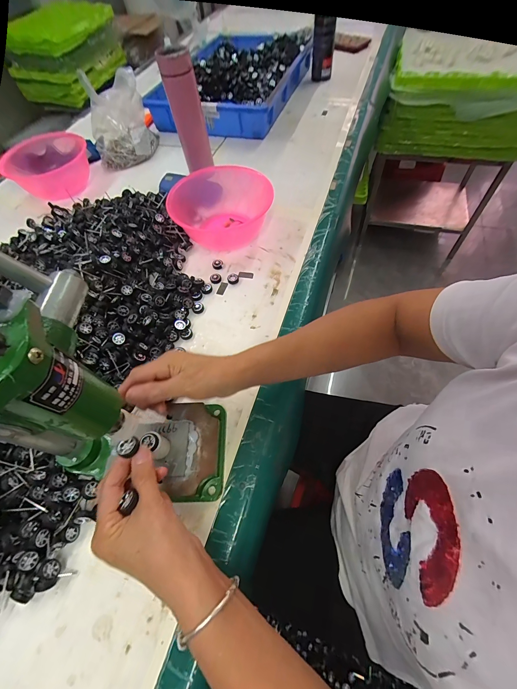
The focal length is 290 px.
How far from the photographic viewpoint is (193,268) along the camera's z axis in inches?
21.84

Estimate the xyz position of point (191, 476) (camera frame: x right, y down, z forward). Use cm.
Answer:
(-7.7, 15.3, 33.3)

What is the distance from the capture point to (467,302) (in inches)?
10.66

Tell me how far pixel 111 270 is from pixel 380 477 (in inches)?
19.98

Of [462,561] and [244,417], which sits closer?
[462,561]

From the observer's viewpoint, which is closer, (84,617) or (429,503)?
(429,503)

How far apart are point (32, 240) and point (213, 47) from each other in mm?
1162

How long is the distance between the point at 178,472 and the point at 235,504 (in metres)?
0.080

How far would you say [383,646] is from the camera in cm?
35.1

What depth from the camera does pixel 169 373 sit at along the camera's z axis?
12.71 inches

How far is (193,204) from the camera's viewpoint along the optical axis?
1.987 feet

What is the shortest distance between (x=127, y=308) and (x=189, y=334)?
108 mm

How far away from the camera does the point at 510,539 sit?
177 millimetres

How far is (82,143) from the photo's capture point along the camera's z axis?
2.425 ft

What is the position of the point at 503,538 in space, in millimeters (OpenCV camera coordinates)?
(153, 122, 181)

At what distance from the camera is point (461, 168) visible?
154.8 centimetres

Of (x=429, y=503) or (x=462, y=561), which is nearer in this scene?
(x=462, y=561)

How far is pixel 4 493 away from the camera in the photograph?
1.066 ft

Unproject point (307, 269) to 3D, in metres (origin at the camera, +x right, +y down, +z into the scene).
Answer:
(0.089, -0.137, 0.525)

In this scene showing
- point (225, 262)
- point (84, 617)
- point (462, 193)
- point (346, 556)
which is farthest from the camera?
point (462, 193)

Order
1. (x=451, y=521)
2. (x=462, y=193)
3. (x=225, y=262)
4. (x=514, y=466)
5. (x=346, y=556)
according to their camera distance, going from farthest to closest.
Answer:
(x=462, y=193)
(x=225, y=262)
(x=346, y=556)
(x=451, y=521)
(x=514, y=466)

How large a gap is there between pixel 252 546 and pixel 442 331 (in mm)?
425

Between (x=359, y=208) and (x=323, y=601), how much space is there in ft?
5.297
